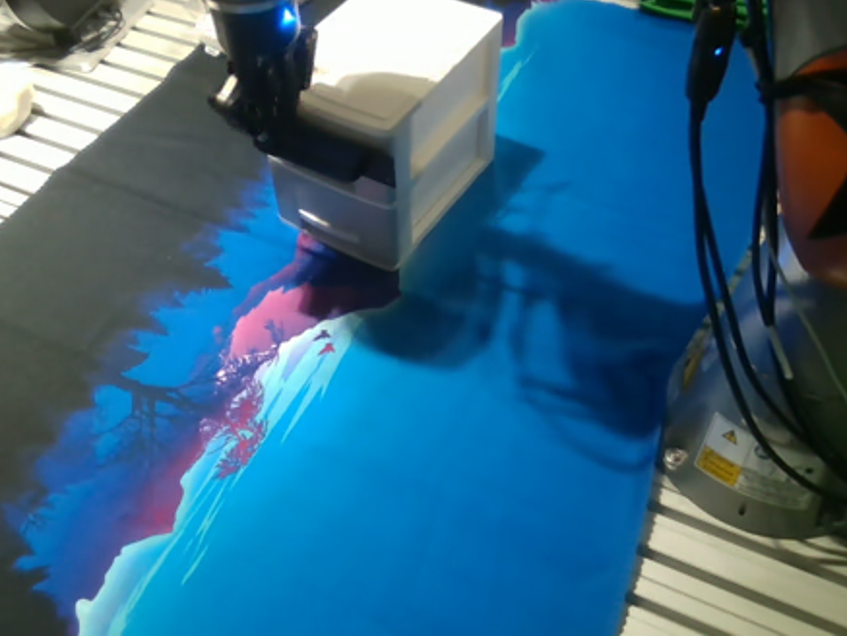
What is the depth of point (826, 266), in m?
0.519
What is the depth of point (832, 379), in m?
0.646
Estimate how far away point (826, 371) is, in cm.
64.7
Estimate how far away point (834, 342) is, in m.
0.647
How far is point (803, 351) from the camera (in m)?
0.654
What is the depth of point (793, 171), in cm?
51.4
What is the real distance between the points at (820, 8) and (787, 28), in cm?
2.5
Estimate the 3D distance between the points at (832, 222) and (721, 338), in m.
0.224
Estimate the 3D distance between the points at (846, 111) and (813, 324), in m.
0.225
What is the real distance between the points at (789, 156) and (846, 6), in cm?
8.6
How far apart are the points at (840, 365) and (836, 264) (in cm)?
16.4
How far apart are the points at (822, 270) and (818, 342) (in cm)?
15.0
